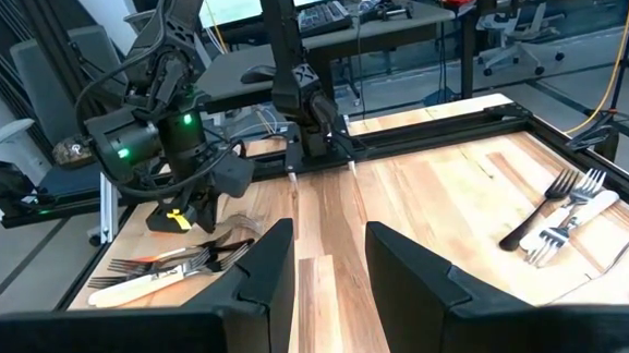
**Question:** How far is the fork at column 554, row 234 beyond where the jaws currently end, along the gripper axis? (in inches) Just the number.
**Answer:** 10

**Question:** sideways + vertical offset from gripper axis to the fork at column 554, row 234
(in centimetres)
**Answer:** right: 27, down: 15

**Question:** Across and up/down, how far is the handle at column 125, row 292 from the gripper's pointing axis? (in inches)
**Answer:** left: 10, down: 10

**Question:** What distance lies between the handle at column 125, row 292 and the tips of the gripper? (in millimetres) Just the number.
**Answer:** 446

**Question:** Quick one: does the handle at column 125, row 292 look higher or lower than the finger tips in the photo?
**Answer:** lower

